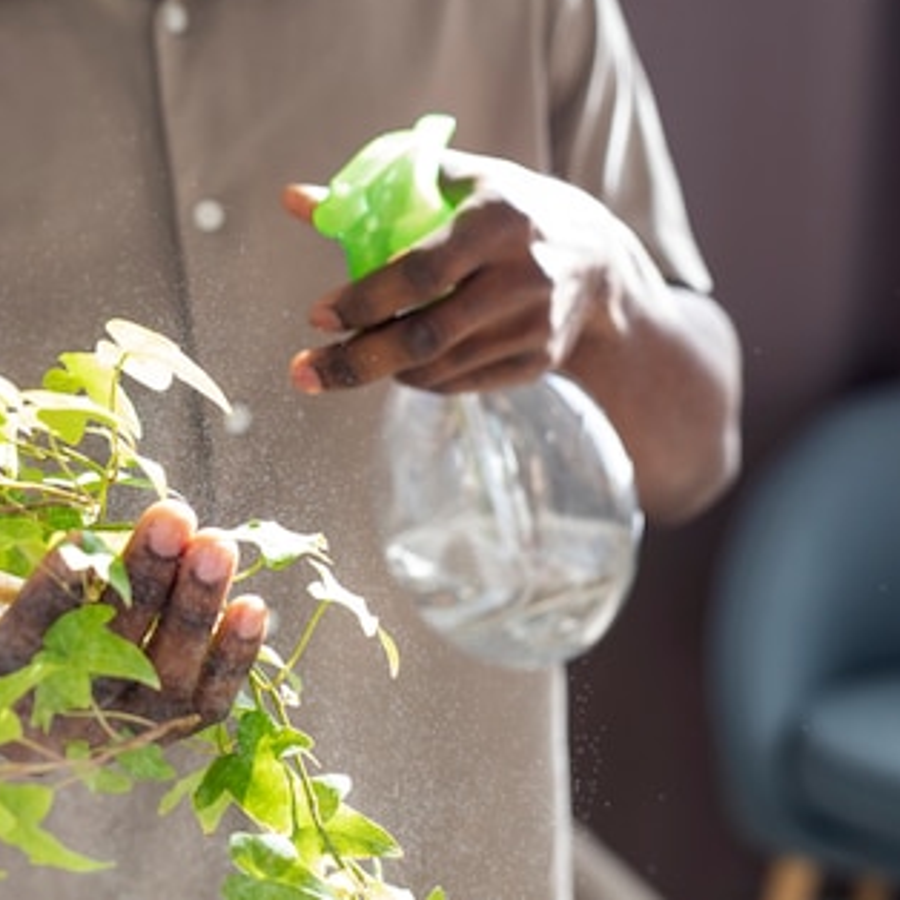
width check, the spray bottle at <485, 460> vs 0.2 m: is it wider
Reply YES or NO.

NO

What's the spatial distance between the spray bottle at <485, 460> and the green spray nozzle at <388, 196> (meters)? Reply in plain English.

Straight-line distance, the spray bottle at <485, 460> to the green spray nozzle at <388, 196>: 0.22 m.

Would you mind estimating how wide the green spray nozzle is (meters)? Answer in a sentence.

From the image, the width of the green spray nozzle is estimated at 0.04 m.

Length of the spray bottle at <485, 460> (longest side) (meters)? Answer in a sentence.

Physically, the spray bottle at <485, 460> is about 0.21 m in length.

